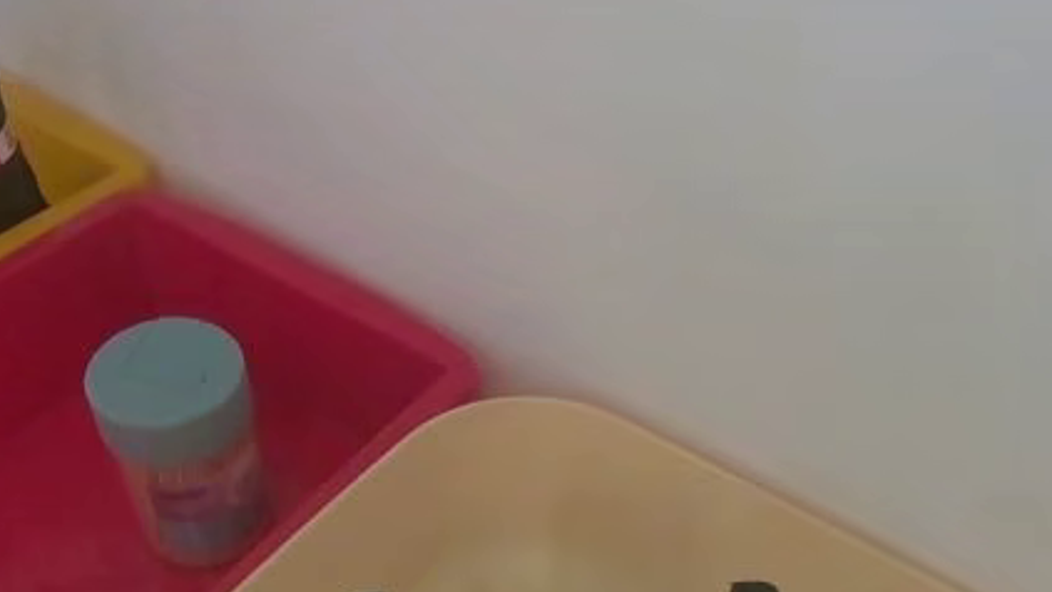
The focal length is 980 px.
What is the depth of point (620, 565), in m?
0.343
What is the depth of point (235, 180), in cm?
39.1
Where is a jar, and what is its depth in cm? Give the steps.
Position in the image: (165, 381)
Edges: (119, 464), (251, 420)
Size in pixels = sqrt((251 - 119)^2 + (464 - 420)^2) = 139 px
Physical size ≈ 4.3 cm
Depth = focal length * physical size / size in pixels = 980 * 4.3 / 139 = 30.3 cm
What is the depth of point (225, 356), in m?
0.311
